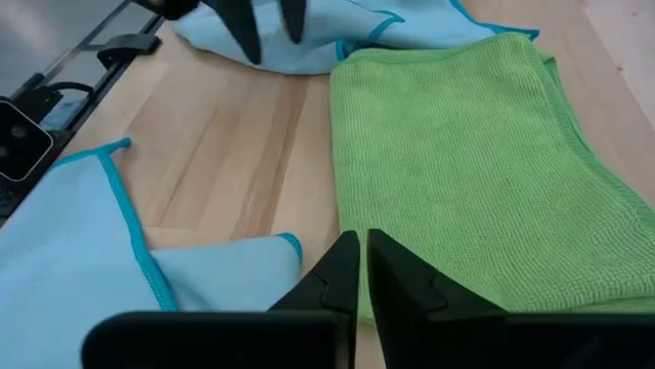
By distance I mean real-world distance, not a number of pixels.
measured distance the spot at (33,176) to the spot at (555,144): 357mm
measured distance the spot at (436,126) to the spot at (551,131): 72mm
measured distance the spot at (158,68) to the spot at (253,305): 259mm
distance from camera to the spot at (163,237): 200mm
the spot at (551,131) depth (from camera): 213mm
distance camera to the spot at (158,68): 310mm
